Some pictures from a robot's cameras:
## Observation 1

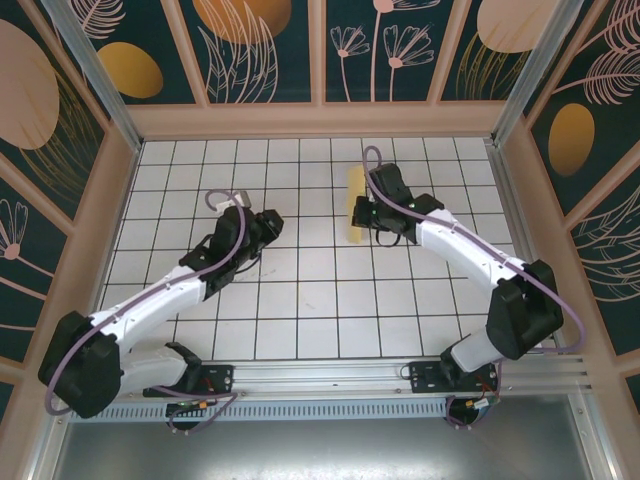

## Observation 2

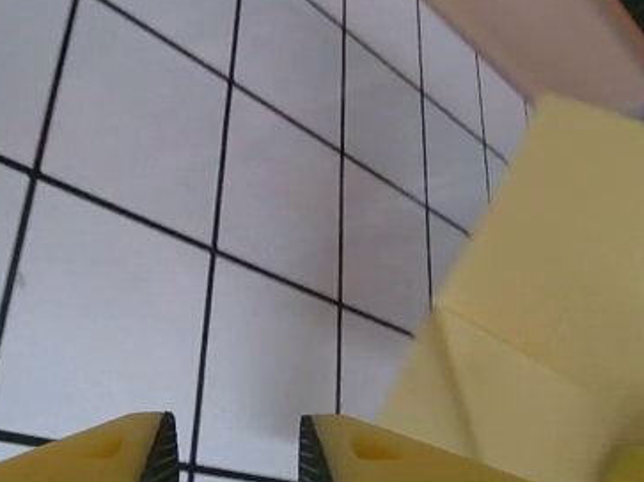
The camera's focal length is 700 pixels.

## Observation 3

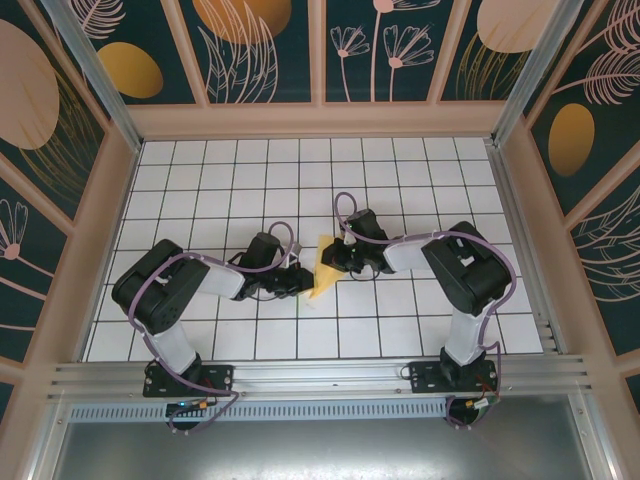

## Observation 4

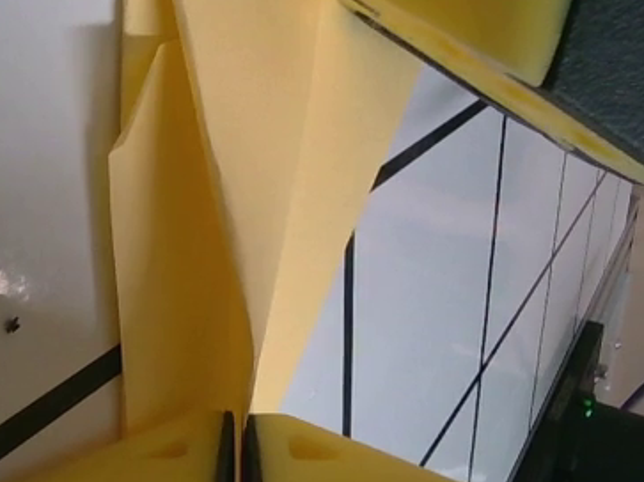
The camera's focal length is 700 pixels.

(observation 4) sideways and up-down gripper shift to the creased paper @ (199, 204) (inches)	left: 0.2, up: 1.2
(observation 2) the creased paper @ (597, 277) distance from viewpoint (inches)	10.1
